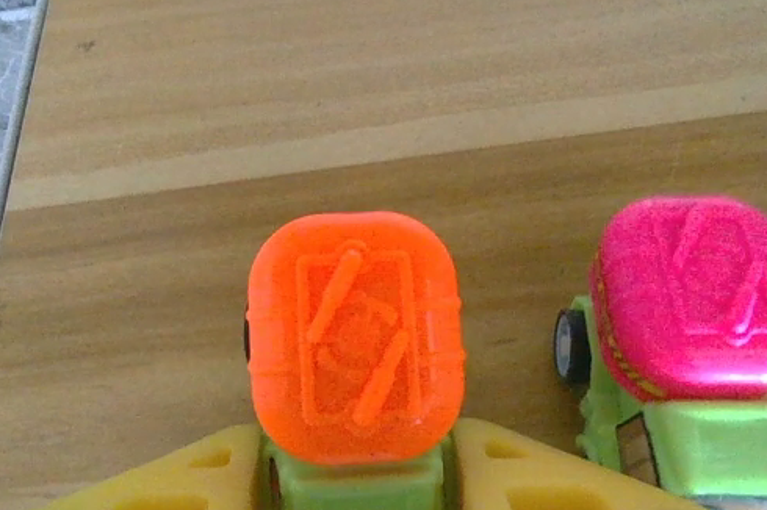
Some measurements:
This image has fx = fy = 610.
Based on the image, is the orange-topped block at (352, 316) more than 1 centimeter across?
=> yep
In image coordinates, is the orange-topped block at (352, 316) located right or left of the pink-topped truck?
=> left
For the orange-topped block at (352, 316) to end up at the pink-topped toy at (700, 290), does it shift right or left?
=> right
